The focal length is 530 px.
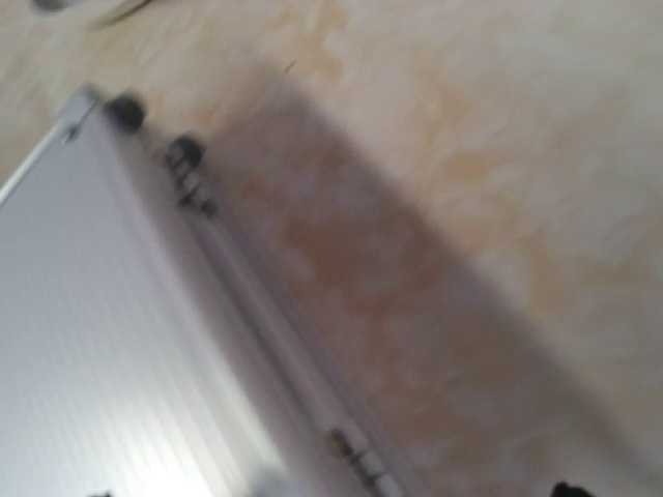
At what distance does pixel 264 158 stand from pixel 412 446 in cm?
12.1

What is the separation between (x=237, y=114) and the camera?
22.2cm

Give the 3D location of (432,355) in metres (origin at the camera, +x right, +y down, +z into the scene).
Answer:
(0.032, 0.032, 0.156)

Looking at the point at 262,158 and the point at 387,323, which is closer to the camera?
the point at 387,323

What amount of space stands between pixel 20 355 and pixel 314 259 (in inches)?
4.01

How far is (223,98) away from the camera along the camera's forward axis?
0.752 feet

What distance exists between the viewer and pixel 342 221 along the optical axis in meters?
0.184

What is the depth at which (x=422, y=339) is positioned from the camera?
0.522 ft

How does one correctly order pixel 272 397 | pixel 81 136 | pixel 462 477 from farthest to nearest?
pixel 81 136 > pixel 462 477 > pixel 272 397

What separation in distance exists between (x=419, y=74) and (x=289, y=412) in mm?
131

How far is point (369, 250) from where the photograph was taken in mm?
176

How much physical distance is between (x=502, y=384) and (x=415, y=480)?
0.125 ft

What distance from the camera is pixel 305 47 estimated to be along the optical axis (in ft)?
0.710

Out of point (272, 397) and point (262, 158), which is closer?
point (272, 397)

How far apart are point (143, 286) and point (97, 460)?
46 millimetres

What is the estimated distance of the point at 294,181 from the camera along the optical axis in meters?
0.198

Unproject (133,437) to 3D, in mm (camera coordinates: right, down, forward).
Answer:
(-46, 45, 118)

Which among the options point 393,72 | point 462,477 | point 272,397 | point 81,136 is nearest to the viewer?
point 272,397

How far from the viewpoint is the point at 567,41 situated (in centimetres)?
16.4

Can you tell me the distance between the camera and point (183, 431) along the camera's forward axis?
11.2 cm

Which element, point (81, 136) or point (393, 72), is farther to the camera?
point (393, 72)

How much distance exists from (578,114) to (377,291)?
0.284 feet

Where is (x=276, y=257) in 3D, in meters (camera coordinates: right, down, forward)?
(-0.018, 0.003, 0.192)
